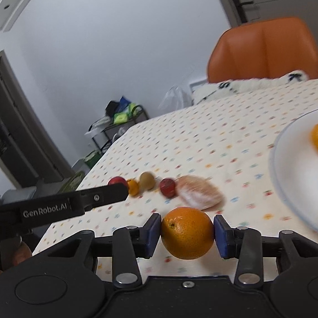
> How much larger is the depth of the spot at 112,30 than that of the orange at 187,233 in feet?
4.9
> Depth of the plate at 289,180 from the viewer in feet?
0.5
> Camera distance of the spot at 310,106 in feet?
0.9
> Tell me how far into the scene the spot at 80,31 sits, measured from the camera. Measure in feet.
5.5
